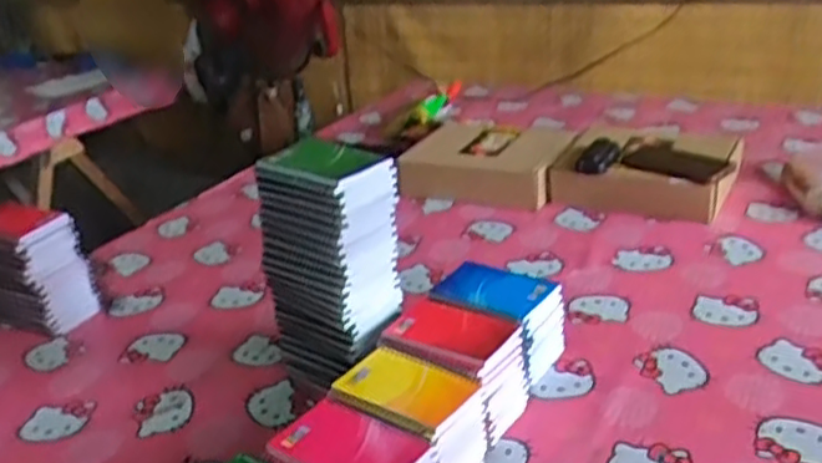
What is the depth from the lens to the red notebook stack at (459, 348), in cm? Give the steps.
Opposite edges: (404, 310), (516, 358)
Physical size parallel to the image plane: about 13.4 cm
Size in pixels = sqrt((516 - 404)^2 + (358 - 310)^2) = 122 px
Focal length: about 800 px
Distance from the camera = focal length * physical size / size in pixels = 800 * 13.4 / 122 = 87.9 cm
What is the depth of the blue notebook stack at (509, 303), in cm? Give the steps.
Opposite edges: (461, 264), (562, 354)
Physical size parallel to the image plane: about 16.2 cm
Size in pixels = sqrt((562 - 461)^2 + (354 - 264)^2) = 135 px
Distance from the camera = focal length * physical size / size in pixels = 800 * 16.2 / 135 = 96.0 cm
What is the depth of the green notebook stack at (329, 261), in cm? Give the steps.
Opposite edges: (306, 137), (326, 387)
Physical size parallel to the image plane: about 28.6 cm
Size in pixels = sqrt((326 - 306)^2 + (387 - 137)^2) = 251 px
Distance from the camera = focal length * physical size / size in pixels = 800 * 28.6 / 251 = 91.2 cm
